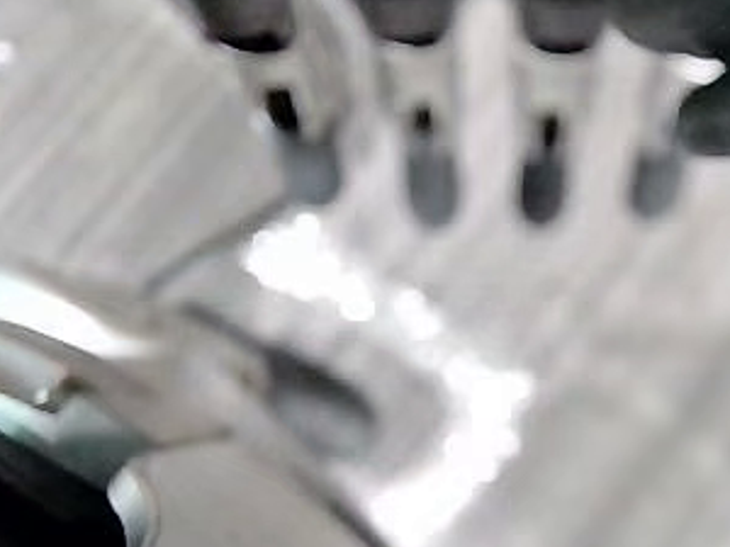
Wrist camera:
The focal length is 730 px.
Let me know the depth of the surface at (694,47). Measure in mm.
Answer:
~72 mm.
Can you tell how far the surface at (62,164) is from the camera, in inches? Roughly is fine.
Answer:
~24 in.
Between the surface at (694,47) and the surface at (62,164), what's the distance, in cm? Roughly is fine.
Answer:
~60 cm.
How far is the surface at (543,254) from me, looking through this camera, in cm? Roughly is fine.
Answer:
~60 cm.
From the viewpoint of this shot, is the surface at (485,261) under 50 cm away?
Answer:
No.
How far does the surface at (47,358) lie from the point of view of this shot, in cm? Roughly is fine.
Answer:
~17 cm.
